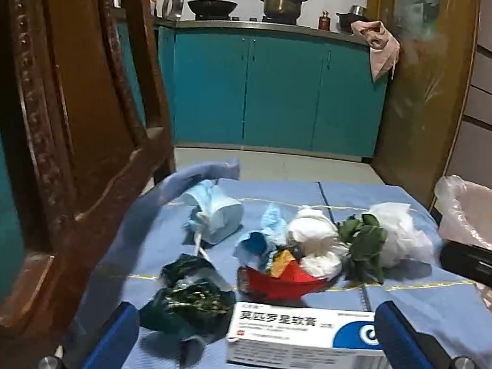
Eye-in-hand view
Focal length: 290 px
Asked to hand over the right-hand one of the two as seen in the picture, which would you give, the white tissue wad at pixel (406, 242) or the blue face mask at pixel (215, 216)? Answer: the white tissue wad
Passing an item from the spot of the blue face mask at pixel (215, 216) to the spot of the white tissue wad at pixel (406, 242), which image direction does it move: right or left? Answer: right
